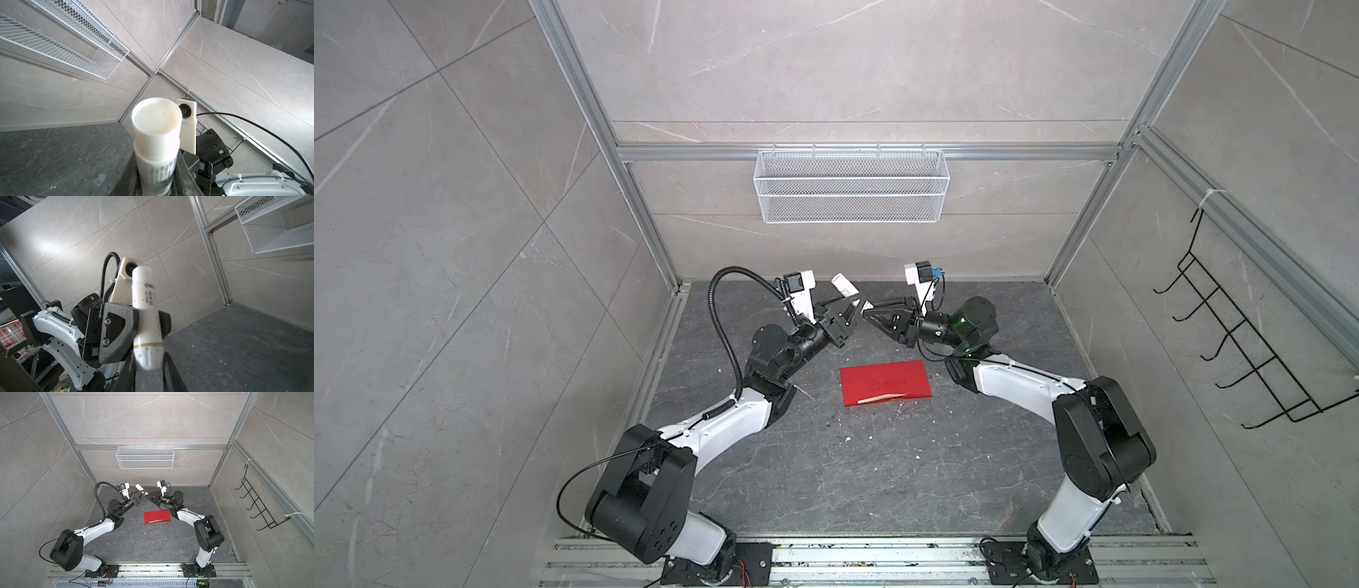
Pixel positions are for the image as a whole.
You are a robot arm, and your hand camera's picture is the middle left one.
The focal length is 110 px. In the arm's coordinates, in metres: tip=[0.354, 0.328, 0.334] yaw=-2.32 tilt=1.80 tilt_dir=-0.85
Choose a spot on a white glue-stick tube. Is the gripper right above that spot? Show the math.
White glue-stick tube: pixel (146, 306)
Going straight down, the gripper lands at: (148, 356)
Gap right in the picture ≈ 0.013 m
Gap up in the picture ≈ 0.009 m
Picture right, in the arm's axes = (cos(yaw), sin(yaw)) = (cos(-2.32), sin(-2.32)) = (-0.681, -0.732)
Picture up, in the arm's axes = (-sin(yaw), cos(yaw)) = (0.732, -0.681)
Move = gap right × picture right + gap up × picture up = 0.013 × (-0.681, -0.732) + 0.009 × (0.732, -0.681) = (-0.002, -0.016) m
Goal = tip + move = (0.354, 0.328) + (-0.002, -0.016) = (0.352, 0.312) m
Length of the move = √((-0.002)² + (-0.016)²) = 0.016 m
Lined up (within 0.02 m)? 0.016 < 0.02, so yes
